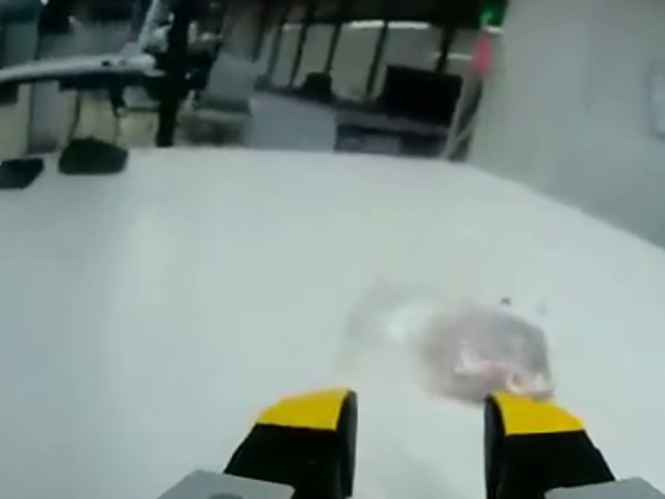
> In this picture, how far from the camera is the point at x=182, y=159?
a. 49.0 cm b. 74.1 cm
a
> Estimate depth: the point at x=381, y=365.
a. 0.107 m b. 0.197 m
b
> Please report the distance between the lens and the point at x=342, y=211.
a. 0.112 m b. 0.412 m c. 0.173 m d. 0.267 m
b
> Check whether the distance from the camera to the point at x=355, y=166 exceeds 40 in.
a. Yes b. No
b
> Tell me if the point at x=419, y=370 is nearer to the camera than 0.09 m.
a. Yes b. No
b
